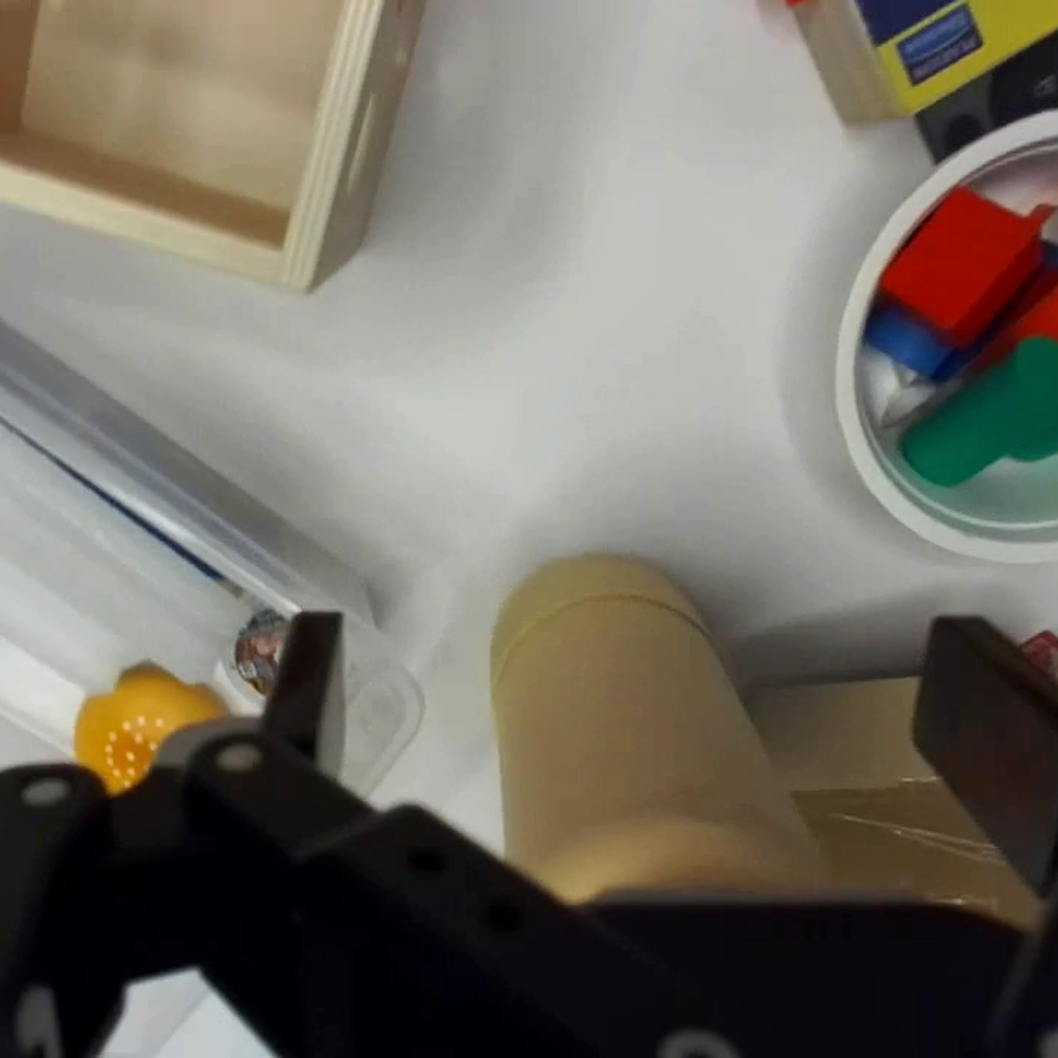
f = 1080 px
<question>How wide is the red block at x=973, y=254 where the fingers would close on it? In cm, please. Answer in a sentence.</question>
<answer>Side to side, the width of the red block at x=973, y=254 is about 4.0 centimeters.</answer>
